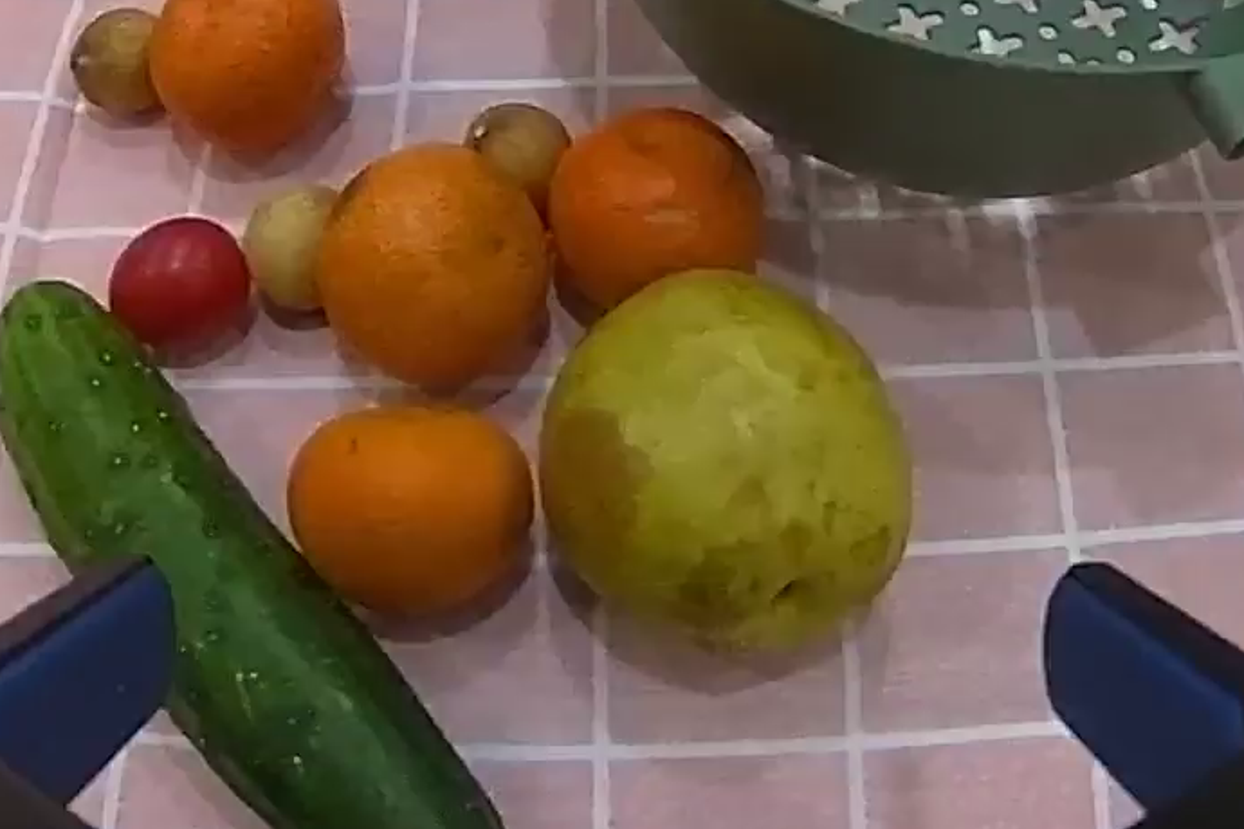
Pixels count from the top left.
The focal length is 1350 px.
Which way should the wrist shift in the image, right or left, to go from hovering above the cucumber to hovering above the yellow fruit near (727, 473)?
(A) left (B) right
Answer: B
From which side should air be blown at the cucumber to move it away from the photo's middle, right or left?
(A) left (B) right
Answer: B
